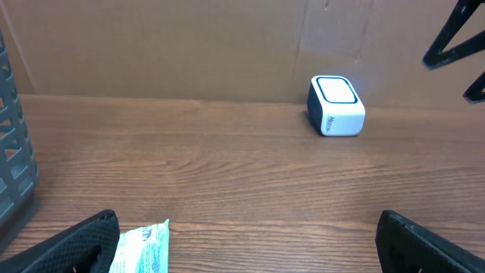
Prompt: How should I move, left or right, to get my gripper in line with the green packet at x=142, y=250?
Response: Left

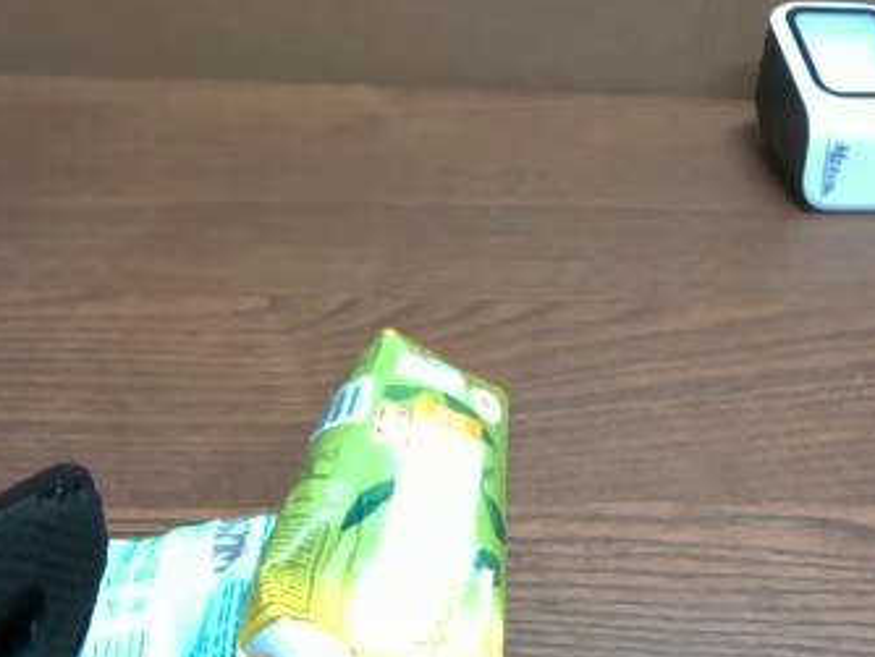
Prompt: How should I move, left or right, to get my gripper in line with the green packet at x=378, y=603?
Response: Left

